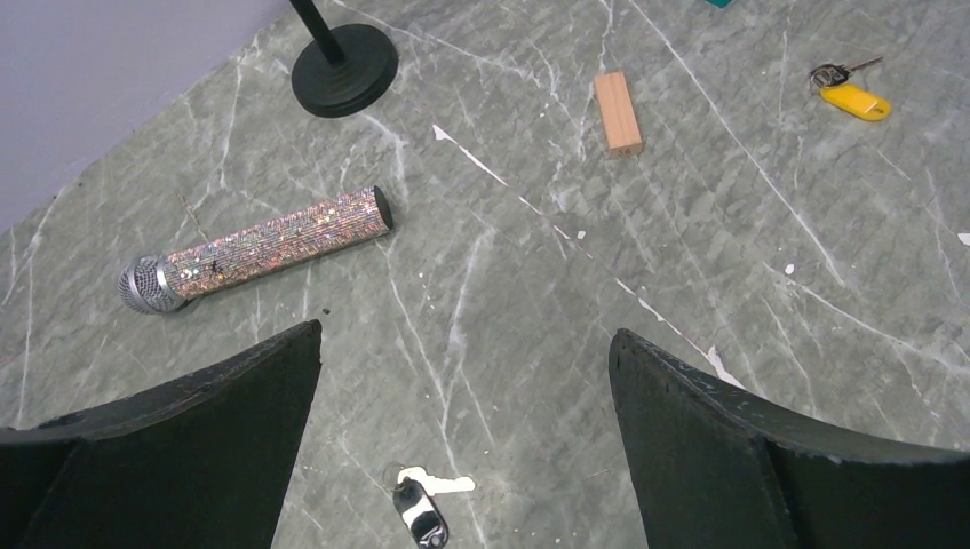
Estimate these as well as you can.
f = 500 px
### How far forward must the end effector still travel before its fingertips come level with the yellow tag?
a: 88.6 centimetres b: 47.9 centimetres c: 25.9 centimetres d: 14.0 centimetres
c

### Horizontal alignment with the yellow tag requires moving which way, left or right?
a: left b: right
b

